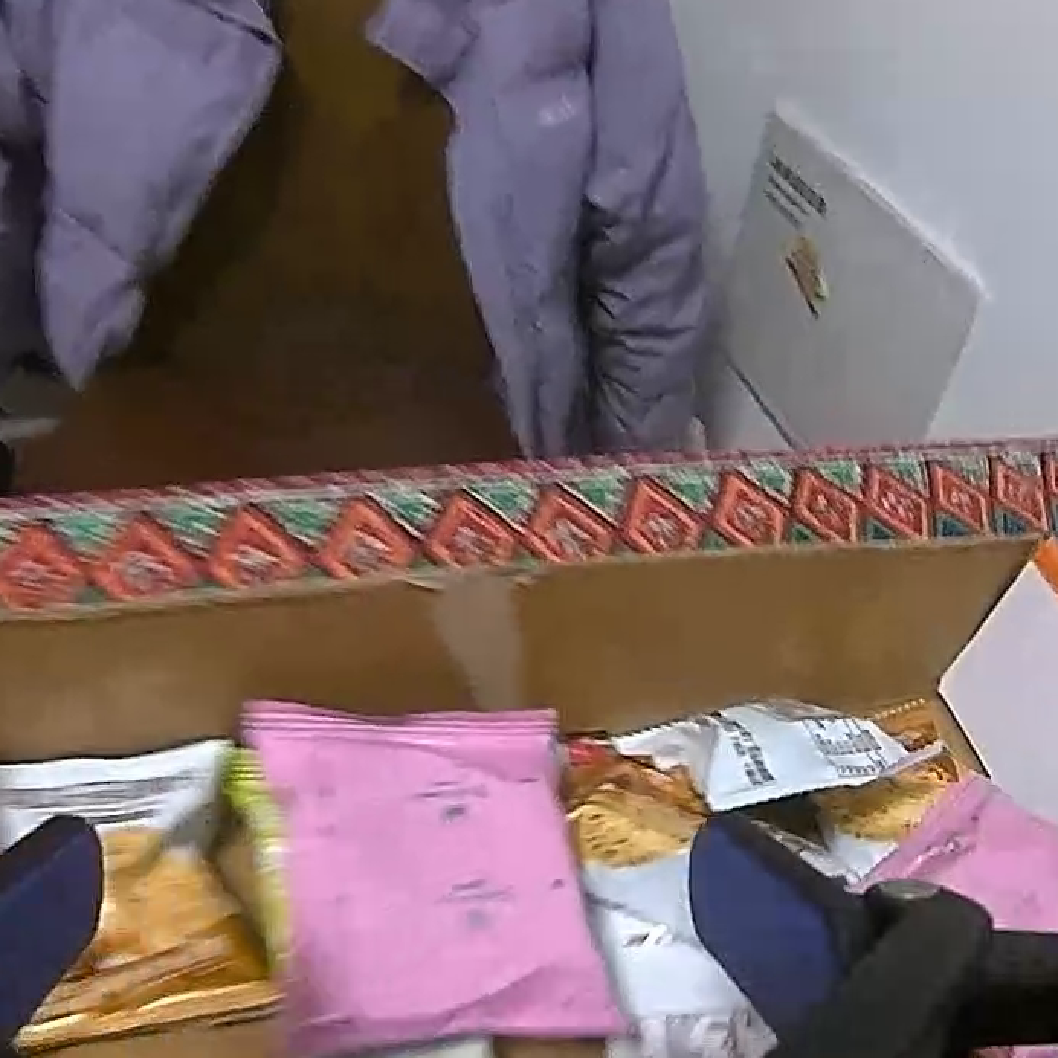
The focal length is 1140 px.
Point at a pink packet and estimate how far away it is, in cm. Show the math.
Pixel: (438, 918)
Edge pixels: (286, 890), (568, 848)
Size in the image = √((568 − 286)² + (890 − 848)²) = 285 px
Physical size ≈ 6.3 cm
Distance from the camera = focal length × physical size / size in the image = 1140 × 6.3 / 285 = 25.2 cm
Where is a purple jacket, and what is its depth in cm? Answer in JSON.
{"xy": [107, 41], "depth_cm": 80.9}
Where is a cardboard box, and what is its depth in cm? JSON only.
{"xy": [1049, 696], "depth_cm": 29.9}
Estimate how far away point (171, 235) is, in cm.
88.9
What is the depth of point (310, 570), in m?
0.36
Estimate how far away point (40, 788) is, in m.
0.27
